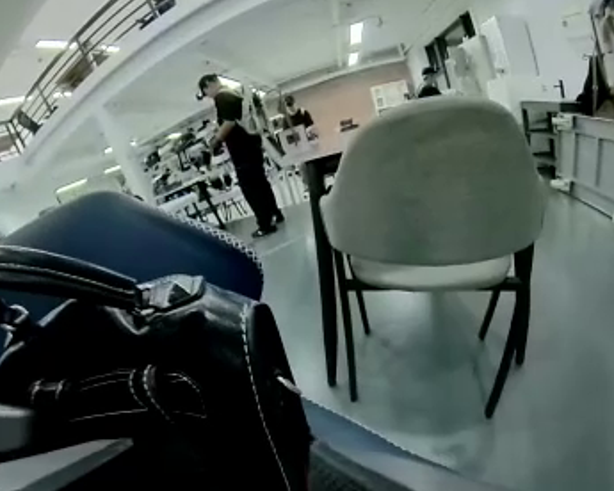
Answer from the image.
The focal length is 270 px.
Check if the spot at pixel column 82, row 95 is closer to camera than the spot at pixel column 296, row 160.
No.
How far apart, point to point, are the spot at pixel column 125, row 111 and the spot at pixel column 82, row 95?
About 2.2 ft.
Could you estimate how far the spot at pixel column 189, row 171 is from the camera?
About 10.6 ft.
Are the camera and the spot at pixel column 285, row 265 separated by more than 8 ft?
No.
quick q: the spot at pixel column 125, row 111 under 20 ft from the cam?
Yes.
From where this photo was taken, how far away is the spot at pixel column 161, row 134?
About 11.1 ft.
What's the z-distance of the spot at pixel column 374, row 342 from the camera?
About 3.4 ft.
